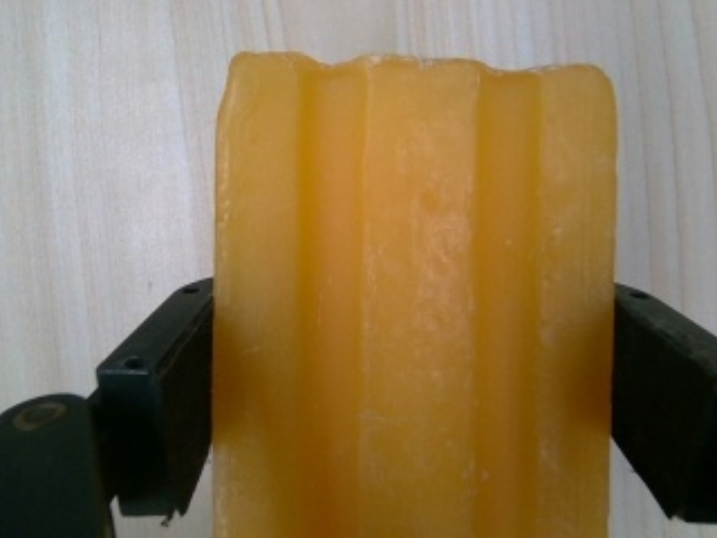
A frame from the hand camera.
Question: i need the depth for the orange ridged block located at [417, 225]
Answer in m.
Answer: 0.073 meters.

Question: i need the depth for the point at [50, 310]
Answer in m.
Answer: 0.167 meters.

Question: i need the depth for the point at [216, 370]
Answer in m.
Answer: 0.078 meters.

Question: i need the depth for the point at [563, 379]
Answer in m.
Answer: 0.076 meters.

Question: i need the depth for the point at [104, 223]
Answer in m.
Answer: 0.167 meters.

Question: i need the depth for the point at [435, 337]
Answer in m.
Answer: 0.075 meters.

